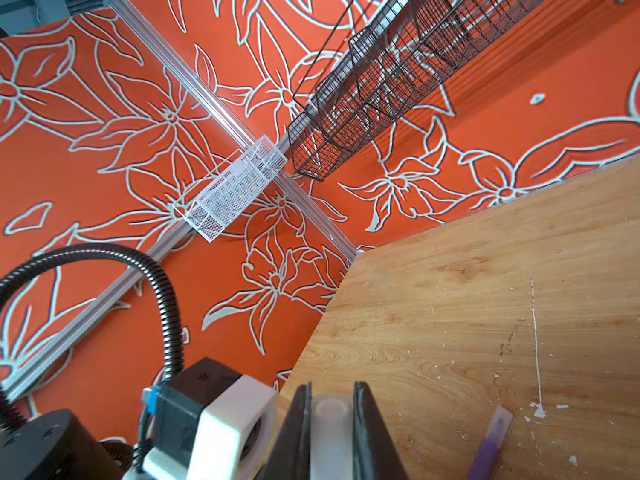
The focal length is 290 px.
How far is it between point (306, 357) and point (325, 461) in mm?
698

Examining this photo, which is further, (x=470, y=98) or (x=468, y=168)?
(x=468, y=168)

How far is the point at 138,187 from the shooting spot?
0.704m

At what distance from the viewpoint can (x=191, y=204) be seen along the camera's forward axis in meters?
0.756

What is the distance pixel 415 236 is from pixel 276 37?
529 mm

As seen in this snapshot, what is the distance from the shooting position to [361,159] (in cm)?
70.7

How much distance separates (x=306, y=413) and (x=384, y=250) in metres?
0.750

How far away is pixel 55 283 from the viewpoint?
0.589 m

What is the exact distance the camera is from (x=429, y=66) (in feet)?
1.578

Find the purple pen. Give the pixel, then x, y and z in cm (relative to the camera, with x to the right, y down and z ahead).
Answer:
(484, 456), at (16.6, 20.3, 28.4)

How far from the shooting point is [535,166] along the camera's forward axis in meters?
0.500

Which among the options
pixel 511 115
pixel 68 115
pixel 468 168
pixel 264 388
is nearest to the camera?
pixel 264 388

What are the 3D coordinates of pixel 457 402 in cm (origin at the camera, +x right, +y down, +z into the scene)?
(17.2, 18.9, 35.2)

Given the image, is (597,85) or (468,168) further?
(468,168)

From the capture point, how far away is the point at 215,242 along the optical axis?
76.3 centimetres

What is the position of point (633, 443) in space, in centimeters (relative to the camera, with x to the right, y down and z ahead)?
(25.1, 15.2, 22.0)

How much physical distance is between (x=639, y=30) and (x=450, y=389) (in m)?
0.489

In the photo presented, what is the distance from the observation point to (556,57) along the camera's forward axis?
1.291 feet

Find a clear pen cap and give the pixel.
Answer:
(331, 433)
